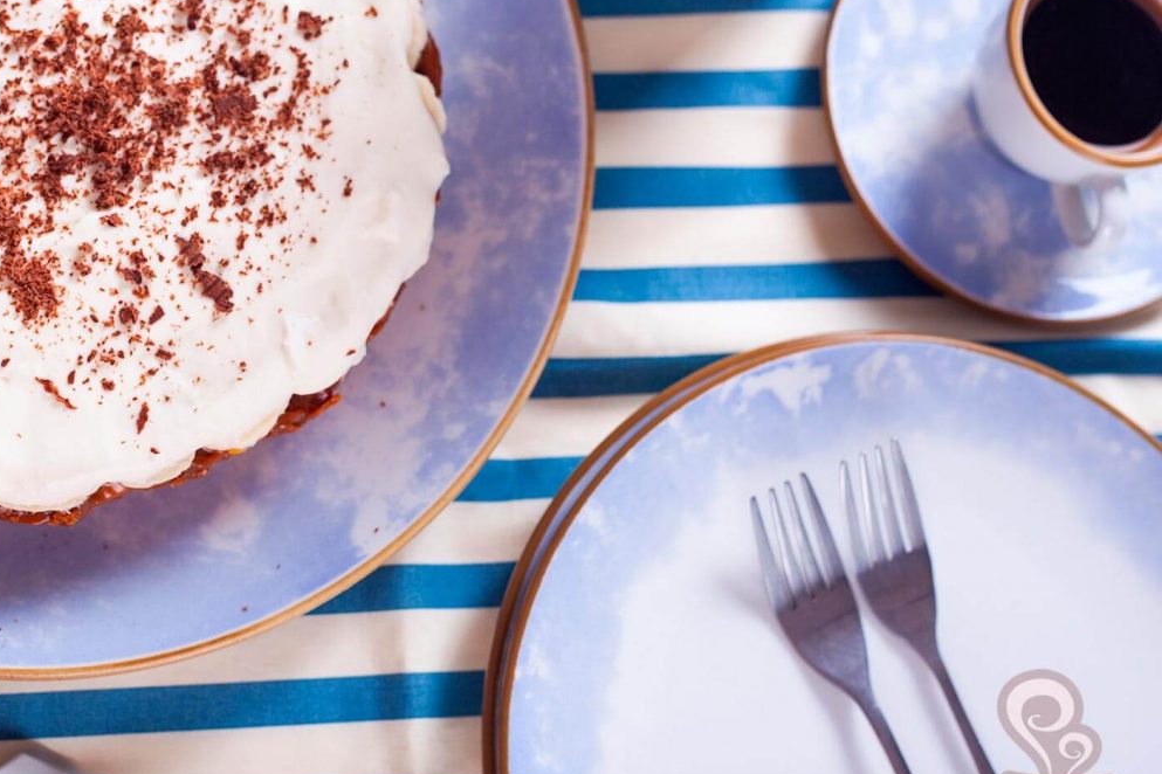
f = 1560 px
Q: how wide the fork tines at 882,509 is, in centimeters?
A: 2.0 cm
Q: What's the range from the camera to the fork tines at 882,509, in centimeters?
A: 44.1 cm
